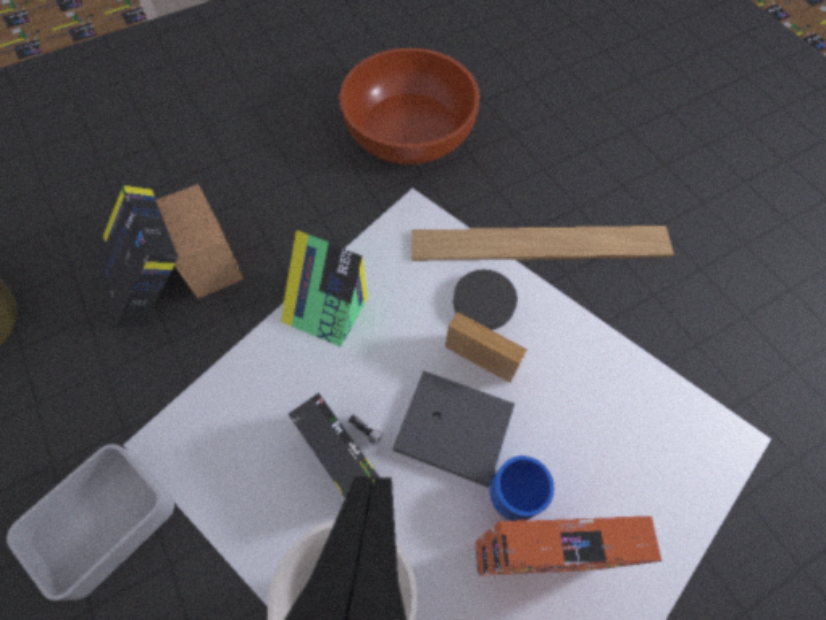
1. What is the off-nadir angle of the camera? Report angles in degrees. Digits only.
27
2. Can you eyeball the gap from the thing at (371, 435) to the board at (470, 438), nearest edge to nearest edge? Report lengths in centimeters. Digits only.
1.1
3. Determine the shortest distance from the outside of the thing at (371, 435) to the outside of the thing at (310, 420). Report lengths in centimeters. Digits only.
0.8
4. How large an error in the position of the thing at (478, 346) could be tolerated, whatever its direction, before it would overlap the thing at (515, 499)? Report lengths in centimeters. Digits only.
7.0
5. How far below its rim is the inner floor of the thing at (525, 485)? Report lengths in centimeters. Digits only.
3.3
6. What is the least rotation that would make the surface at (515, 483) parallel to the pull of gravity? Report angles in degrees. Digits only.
90
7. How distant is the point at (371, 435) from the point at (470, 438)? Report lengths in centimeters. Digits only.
7.9
